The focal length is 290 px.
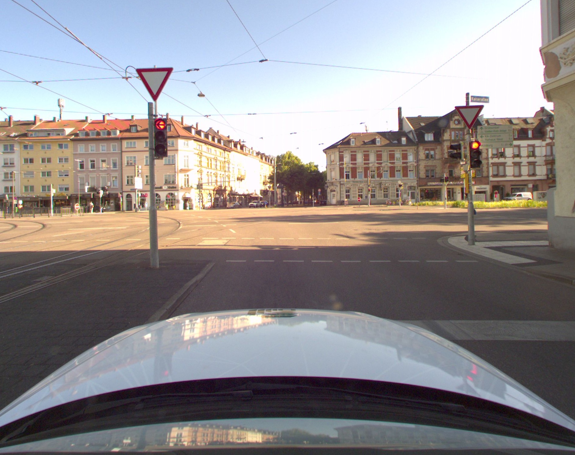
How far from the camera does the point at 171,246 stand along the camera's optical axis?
8.99 meters

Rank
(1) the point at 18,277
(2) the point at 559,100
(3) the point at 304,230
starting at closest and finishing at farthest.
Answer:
(1) the point at 18,277
(2) the point at 559,100
(3) the point at 304,230

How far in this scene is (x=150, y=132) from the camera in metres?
5.99

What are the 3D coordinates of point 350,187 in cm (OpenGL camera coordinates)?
(1209, 792, -5797)

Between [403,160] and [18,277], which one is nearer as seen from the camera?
[18,277]

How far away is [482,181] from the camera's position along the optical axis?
59.1 m

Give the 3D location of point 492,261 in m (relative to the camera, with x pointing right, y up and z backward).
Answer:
(4.73, -0.74, -7.30)

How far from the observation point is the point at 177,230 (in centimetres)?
1346

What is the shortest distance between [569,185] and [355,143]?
52478 mm

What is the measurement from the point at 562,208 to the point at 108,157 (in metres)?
64.7

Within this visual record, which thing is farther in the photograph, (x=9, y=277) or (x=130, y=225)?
(x=130, y=225)

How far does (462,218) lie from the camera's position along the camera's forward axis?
63.7 feet

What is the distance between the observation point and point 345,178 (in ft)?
190

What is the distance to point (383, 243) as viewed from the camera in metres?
9.83

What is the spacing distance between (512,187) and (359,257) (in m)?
66.9

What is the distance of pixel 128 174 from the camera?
2184 inches

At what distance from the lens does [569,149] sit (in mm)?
7522

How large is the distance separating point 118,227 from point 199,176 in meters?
47.1

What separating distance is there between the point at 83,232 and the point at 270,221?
9930 mm

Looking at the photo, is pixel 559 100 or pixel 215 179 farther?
pixel 215 179

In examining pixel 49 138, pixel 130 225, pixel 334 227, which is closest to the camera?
pixel 334 227

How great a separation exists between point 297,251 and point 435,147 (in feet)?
195

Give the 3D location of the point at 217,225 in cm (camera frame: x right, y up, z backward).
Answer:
(-392, 14, -1614)
